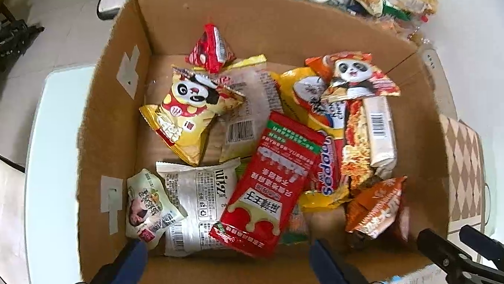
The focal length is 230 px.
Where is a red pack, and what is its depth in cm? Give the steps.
Pixel: (253, 220)
Endpoints: (237, 249), (302, 124)
Size in the image = sqrt((302 - 237)^2 + (249 - 124)^2) = 141 px
Actual size: about 13.3 cm
Distance = focal length * actual size / size in the image = 230 * 13.3 / 141 = 21.7 cm
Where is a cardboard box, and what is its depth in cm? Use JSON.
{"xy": [158, 25], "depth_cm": 19.3}
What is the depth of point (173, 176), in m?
0.212
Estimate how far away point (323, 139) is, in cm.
21.1
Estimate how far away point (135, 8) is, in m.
0.161
